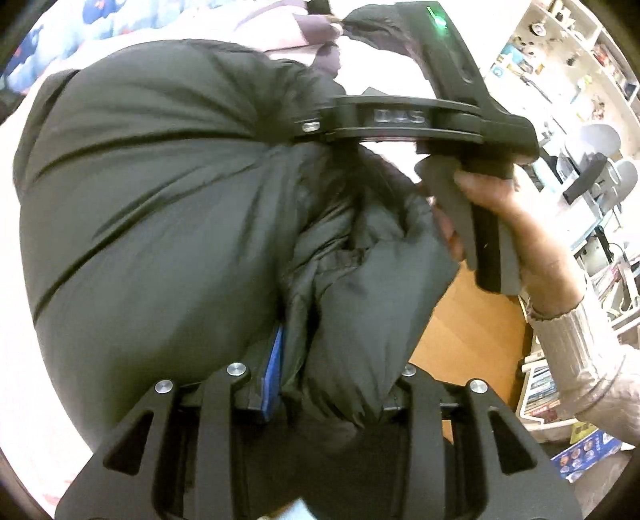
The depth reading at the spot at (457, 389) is 72 millimeters.
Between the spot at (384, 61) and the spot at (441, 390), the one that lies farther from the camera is the spot at (384, 61).
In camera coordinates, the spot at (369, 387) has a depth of 74 millimeters.
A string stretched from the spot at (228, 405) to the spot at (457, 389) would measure 80 millimeters.
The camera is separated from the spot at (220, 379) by 78 millimeters.
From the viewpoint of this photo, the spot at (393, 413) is 69 millimeters away.
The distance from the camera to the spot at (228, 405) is 65 millimeters.
